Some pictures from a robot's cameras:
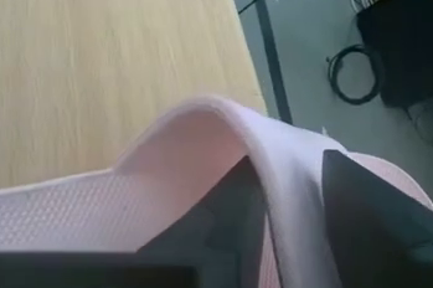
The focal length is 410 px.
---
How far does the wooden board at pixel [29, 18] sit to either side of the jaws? 18 cm left
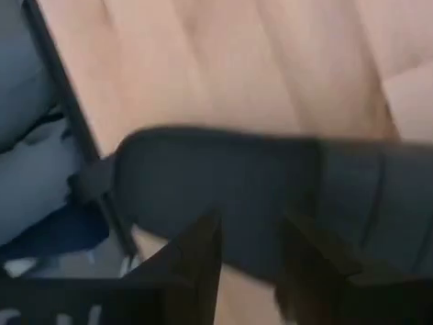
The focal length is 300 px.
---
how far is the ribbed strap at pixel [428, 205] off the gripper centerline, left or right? 8 cm right
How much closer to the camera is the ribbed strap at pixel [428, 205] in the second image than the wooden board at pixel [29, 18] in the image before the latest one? 16 cm
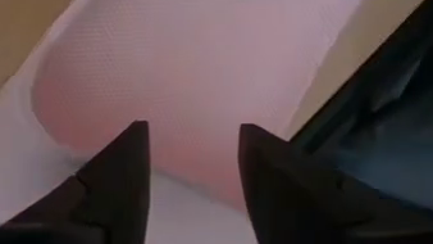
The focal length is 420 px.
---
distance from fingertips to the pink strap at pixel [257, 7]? 7 cm
